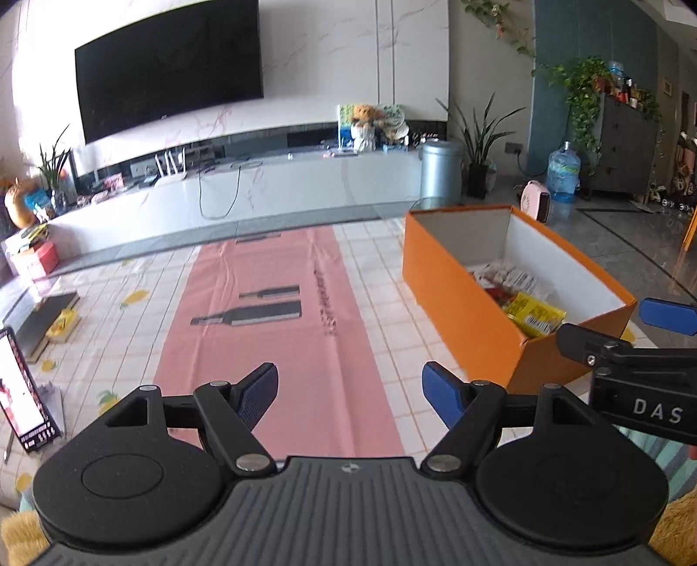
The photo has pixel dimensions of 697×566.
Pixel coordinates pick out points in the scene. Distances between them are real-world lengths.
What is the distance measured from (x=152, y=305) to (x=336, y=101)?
170.9cm

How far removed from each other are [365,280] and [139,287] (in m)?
0.429

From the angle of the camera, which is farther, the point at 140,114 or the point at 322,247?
the point at 140,114

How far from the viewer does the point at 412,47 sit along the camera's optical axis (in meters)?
1.562

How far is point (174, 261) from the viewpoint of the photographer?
603mm

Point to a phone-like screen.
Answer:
[21,392]

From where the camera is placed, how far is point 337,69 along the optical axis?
5.212 ft

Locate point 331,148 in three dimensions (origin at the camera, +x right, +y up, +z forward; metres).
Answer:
(-0.111, 0.884, 1.872)

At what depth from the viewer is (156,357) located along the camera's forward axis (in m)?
0.388

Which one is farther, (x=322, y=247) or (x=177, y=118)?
(x=177, y=118)

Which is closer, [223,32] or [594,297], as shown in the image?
[594,297]

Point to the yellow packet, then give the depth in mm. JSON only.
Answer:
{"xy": [536, 314], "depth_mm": 318}

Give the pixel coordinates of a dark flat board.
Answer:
[44,317]

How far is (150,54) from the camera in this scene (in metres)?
1.190

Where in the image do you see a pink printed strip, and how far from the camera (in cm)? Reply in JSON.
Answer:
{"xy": [270, 331], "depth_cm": 43.1}

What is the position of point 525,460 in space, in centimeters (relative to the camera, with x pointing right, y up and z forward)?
(3.8, -3.6, 5.5)

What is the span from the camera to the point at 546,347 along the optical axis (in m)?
0.257

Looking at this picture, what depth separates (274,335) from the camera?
0.424 meters

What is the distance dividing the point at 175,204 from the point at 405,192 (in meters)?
1.354

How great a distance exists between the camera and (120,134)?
58.25 inches

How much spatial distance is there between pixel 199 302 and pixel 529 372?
0.473 metres
